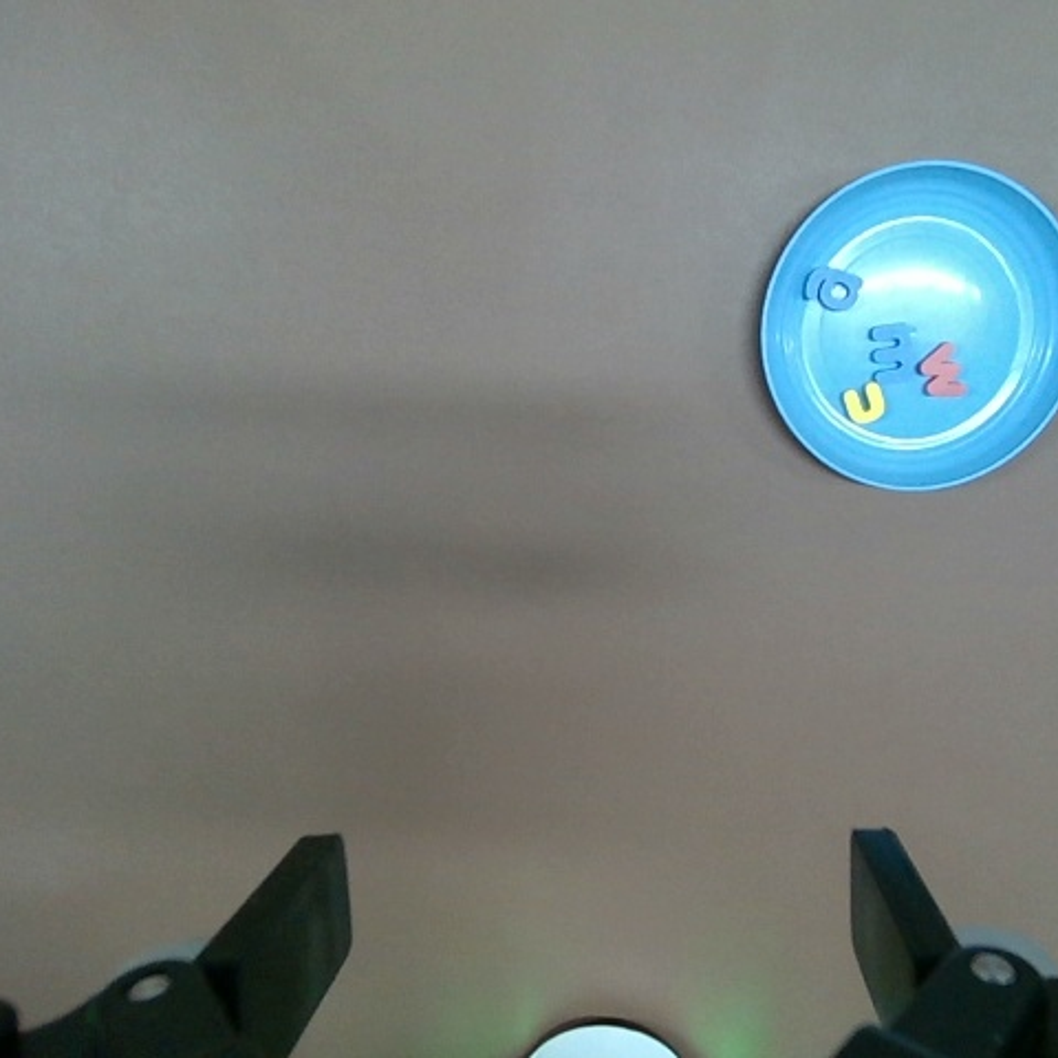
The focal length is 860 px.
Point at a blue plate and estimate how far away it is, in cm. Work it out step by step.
Position in the image: (924, 320)
Endpoints: (924, 162), (924, 488)
Apparent size = 488 - 162 = 326 px
Actual size ~ 19.5 cm
Depth = focal length * actual size / apparent size = 860 * 19.5 / 326 = 51.4 cm
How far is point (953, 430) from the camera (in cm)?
54.6
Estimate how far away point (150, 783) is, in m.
0.64
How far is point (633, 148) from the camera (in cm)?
51.9
